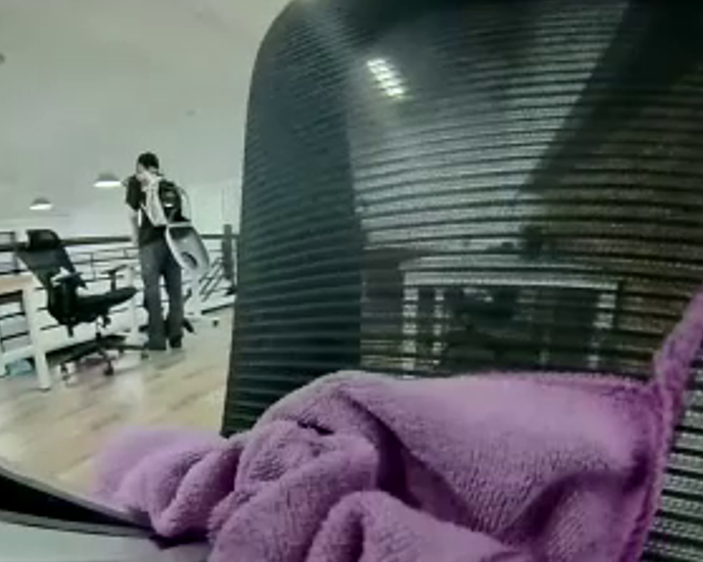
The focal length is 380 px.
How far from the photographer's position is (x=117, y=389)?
2035 millimetres

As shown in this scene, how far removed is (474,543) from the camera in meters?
0.065

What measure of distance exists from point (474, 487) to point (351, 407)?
0.128 feet

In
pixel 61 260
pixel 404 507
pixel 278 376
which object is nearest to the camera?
pixel 404 507

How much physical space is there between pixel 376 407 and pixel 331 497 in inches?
1.09

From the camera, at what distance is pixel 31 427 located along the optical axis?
4.799 feet

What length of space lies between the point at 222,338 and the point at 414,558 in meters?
3.486

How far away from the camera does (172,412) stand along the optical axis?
1.765 meters

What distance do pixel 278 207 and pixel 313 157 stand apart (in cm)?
2.4

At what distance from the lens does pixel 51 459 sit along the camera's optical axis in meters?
1.201

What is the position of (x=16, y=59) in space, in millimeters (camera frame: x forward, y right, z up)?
(2690, -3111, 2379)

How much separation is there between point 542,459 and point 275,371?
8.7 centimetres

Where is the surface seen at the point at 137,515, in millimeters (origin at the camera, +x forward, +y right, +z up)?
(90, -66, -71)

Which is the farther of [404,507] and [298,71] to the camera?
[298,71]

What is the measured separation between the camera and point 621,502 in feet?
0.252

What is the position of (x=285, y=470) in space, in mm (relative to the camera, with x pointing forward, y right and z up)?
(87, -16, -48)

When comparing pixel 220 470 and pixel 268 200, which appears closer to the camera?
pixel 220 470

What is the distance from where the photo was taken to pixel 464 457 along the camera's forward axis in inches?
3.57

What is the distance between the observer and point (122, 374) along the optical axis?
2.311 metres

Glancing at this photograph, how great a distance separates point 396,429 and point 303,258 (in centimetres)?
6.9

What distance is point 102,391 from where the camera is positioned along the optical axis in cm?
200.1

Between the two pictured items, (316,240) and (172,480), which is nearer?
(172,480)

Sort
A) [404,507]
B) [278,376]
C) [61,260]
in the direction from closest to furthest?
[404,507]
[278,376]
[61,260]
